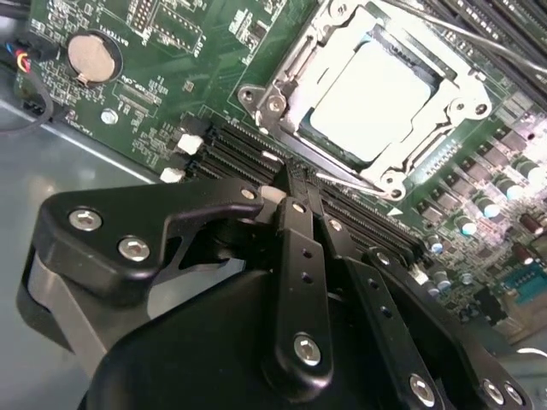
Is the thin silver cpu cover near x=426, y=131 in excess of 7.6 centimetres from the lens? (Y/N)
Y
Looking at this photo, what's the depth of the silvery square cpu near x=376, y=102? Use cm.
around 15.0 centimetres
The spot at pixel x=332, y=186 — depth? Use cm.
around 18.3 centimetres
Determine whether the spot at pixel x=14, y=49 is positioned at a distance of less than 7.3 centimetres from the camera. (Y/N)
N
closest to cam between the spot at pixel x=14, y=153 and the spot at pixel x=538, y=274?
the spot at pixel x=14, y=153
